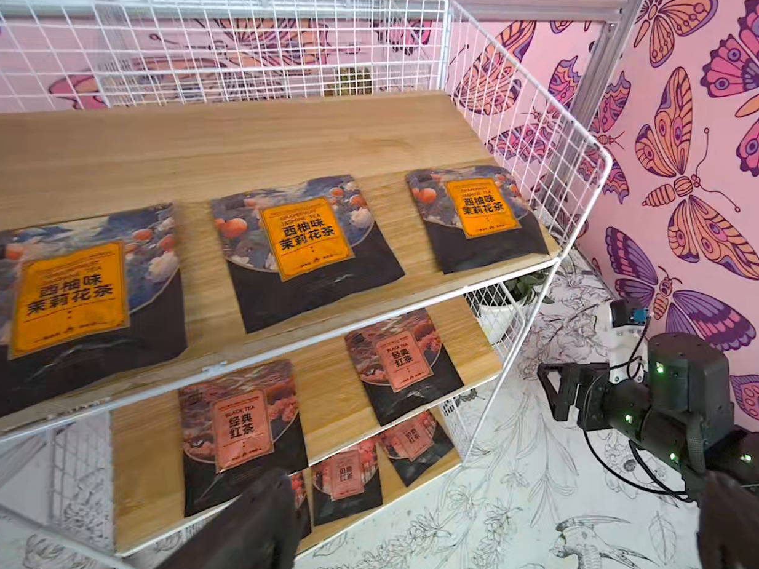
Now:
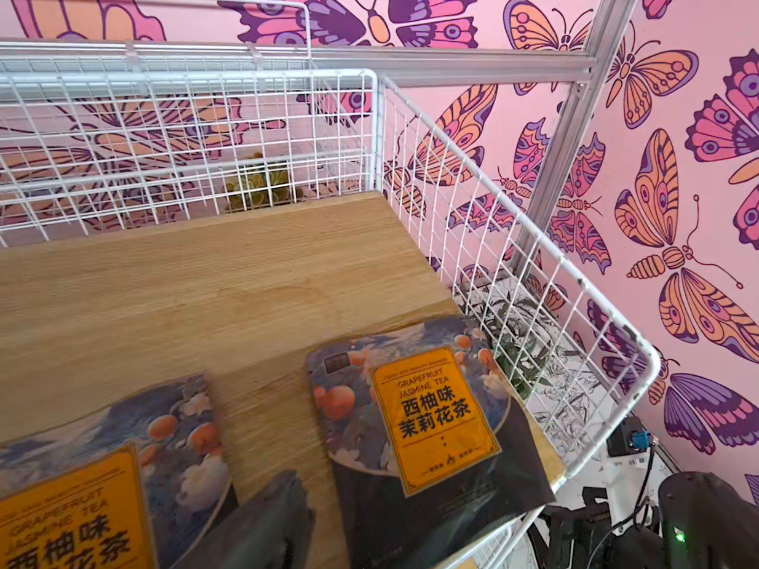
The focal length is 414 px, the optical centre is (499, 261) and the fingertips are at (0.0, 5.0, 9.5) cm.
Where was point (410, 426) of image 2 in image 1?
[468, 210]
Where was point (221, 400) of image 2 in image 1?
[362, 187]
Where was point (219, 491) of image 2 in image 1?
[369, 222]
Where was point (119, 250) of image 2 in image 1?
[278, 109]
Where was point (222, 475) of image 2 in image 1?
[370, 217]
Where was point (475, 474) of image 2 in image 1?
[504, 234]
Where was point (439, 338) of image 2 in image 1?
[485, 173]
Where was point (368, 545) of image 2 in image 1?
[446, 253]
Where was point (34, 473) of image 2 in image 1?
[281, 201]
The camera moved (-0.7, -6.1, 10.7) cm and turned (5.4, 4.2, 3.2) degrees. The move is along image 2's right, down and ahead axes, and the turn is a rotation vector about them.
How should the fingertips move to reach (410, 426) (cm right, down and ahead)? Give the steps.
Match in image 1: (468, 210)
Lens distortion: small, but non-square pixels can throw off triangulation
Depth ≈ 15.5 cm
Right of the camera ≈ -3.3 cm
Down from the camera ≈ 5.8 cm
Offset = (right, down, depth) − fingertips = (-3.3, 5.8, 15.5) − (0.0, 5.0, 9.5) = (-3.3, 0.8, 6.0) cm
Is that point where the fingertips would close? no
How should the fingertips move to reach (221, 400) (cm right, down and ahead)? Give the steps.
Match in image 1: (362, 187)
Lens distortion: small, but non-square pixels can throw off triangulation
Depth ≈ 14.8 cm
Right of the camera ≈ -9.9 cm
Down from the camera ≈ 4.7 cm
Offset = (right, down, depth) − fingertips = (-9.9, 4.7, 14.8) − (0.0, 5.0, 9.5) = (-9.9, -0.3, 5.3) cm
Is that point where the fingertips would close? no
